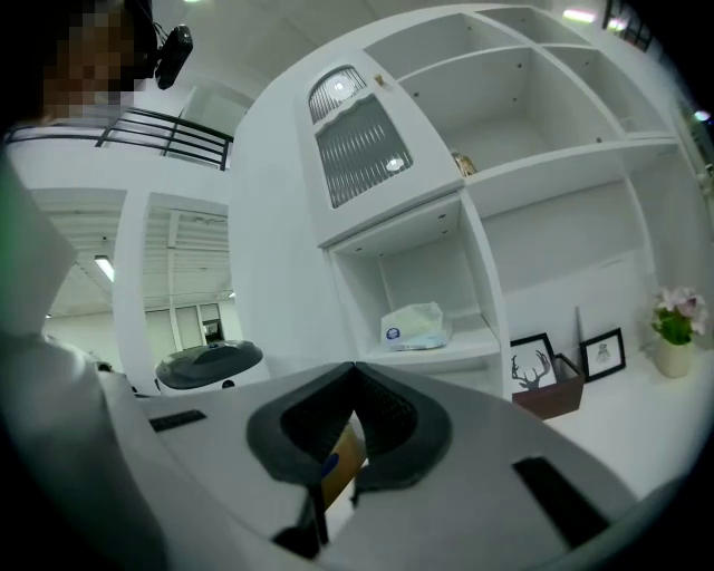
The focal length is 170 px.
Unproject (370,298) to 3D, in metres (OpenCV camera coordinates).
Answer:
(0.033, 0.041, 0.433)

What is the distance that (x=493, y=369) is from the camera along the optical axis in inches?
11.25

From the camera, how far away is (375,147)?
27.6 cm

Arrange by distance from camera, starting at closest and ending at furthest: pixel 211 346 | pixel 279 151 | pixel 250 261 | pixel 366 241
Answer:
pixel 366 241
pixel 211 346
pixel 279 151
pixel 250 261

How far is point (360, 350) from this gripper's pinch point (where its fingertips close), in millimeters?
251

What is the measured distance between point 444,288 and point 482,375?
28.6 cm

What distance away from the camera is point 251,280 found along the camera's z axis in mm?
1069

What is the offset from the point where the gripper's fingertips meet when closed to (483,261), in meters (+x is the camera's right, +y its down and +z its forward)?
(0.195, -0.084, 0.112)

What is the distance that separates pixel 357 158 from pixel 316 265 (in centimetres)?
48.8

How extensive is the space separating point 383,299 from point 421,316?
0.206m

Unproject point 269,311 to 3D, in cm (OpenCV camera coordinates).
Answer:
(-54.1, 17.9, 95.0)

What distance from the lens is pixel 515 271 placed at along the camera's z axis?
0.357 meters

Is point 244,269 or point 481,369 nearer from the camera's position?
point 481,369

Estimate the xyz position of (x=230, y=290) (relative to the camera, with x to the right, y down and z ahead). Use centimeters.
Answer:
(-376.1, 24.0, 426.6)

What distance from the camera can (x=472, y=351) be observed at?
0.227 metres

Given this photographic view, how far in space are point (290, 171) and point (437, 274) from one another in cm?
91.5

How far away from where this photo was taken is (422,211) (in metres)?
0.256

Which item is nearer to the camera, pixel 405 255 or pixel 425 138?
pixel 425 138

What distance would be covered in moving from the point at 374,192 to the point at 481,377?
1.838 feet

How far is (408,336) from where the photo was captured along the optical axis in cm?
29.9

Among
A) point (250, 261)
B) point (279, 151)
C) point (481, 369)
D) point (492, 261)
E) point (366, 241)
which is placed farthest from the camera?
point (250, 261)

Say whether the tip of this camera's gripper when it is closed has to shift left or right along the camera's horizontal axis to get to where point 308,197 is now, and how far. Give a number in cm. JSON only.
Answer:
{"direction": "left", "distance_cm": 11.1}

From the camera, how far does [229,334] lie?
4.392 meters

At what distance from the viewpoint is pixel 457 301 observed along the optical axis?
0.432 meters

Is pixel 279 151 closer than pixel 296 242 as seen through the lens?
No

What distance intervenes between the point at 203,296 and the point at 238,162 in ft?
14.385

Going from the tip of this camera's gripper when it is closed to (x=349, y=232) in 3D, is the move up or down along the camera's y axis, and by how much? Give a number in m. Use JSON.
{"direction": "up", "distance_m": 0.150}
